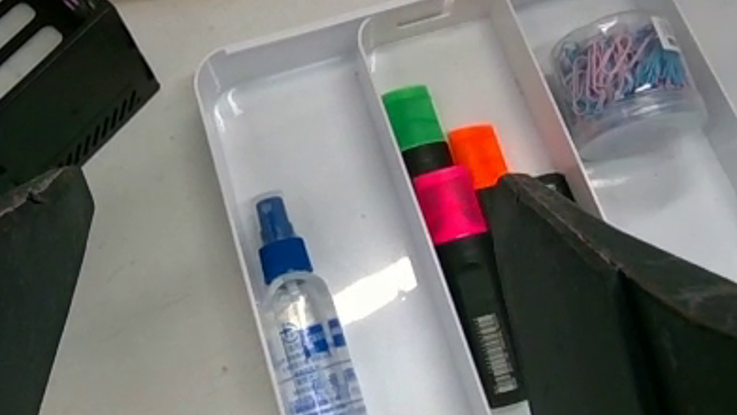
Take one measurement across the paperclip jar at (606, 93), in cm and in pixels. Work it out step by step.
True span ~ 5.9 cm
Opposite edges: (562, 112), (685, 60)
Apparent span = sqrt((685 - 562)**2 + (112 - 60)**2) = 134 px
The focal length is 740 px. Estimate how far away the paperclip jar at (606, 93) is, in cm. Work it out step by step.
Distance = focal length * true span / apparent span = 740 * 5.9 / 134 = 32.6 cm
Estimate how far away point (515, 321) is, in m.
0.14
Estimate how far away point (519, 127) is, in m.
0.38
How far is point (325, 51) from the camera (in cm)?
39.2
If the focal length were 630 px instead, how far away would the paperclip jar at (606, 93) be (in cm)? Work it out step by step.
Distance = focal length * true span / apparent span = 630 * 5.9 / 134 = 27.7 cm
